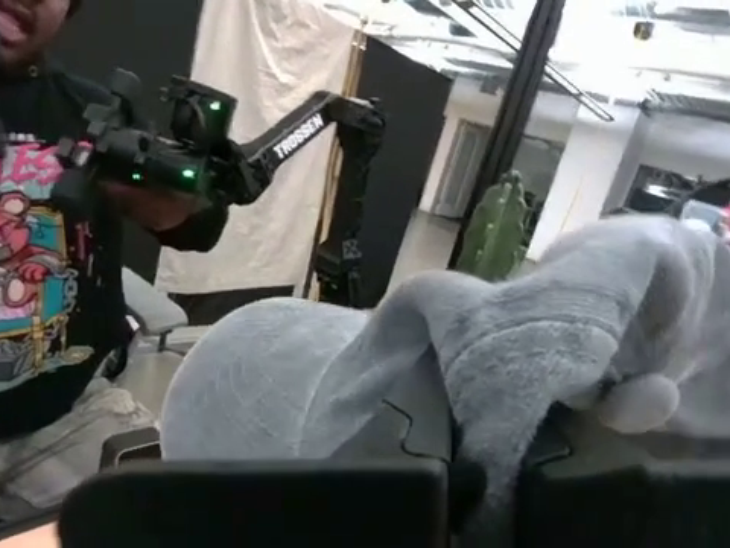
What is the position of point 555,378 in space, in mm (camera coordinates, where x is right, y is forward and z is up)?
(29, 73, -16)

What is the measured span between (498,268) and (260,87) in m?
1.970

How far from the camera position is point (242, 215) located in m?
2.535

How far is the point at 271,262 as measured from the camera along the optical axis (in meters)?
2.790

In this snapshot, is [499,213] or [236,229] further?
[236,229]

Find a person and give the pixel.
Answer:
(8, 229)

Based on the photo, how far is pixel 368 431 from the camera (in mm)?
66

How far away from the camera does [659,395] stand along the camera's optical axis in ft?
0.288

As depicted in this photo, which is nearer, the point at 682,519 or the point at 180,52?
the point at 682,519

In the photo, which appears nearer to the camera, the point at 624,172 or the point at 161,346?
the point at 161,346

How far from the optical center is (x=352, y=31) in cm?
247.0

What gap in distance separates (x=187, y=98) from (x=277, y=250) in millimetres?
2264

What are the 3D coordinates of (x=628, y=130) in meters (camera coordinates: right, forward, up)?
(2.537, 4.524, 1.383)

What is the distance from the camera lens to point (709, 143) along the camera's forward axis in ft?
13.926

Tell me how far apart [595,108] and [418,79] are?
8.636 ft

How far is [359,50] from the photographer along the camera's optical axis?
2.516 m

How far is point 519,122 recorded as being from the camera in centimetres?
65.1

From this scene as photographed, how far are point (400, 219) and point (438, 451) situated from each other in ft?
10.493
